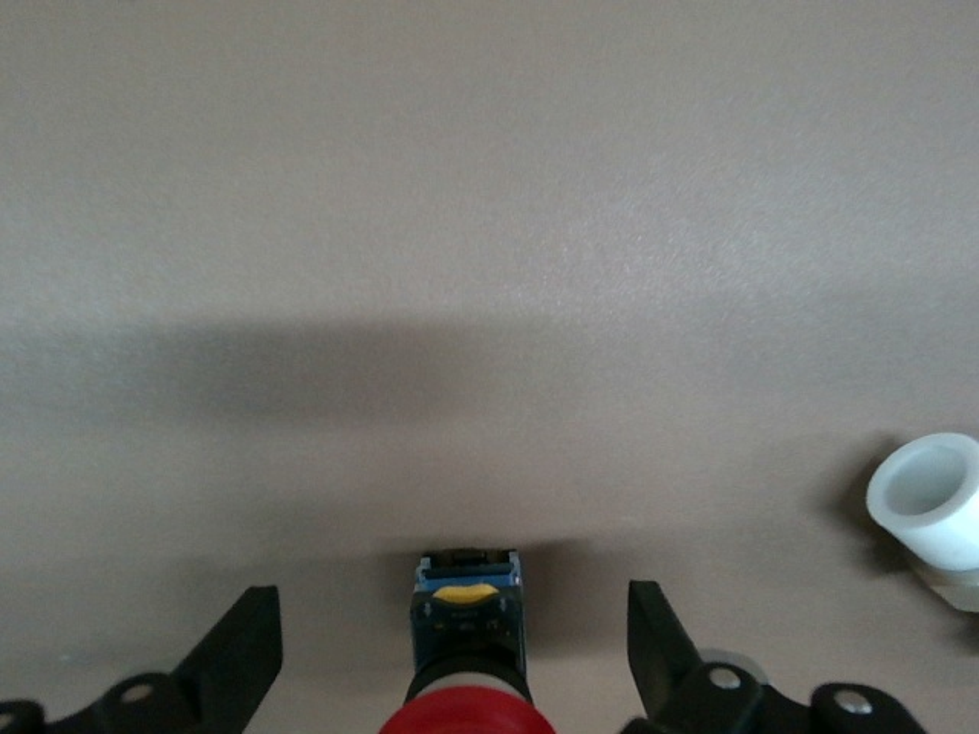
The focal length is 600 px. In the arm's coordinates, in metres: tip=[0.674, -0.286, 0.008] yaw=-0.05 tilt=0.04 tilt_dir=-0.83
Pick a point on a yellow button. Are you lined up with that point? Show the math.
Yellow button: at (453, 595)
Where the gripper would land: (457, 597)
Gap right in the picture: about 0.000 m
Gap up in the picture: about 0.007 m
Picture right, in the arm's axes = (cos(yaw), sin(yaw)) = (cos(-0.05), sin(-0.05)) = (0.999, -0.050)
Picture up, in the arm's axes = (-sin(yaw), cos(yaw)) = (0.050, 0.999)
Move = gap right * picture right + gap up * picture up = 0.000 * (0.999, -0.050) + 0.007 * (0.050, 0.999) = (0.000, 0.007) m
New position = tip + move = (0.674, -0.286) + (0.000, 0.007) = (0.674, -0.279) m
Length of the move = sqrt(0.000^2 + 0.007^2) = 0.007 m
Lined up (within 0.02 m)? 0.007 < 0.02, so yes
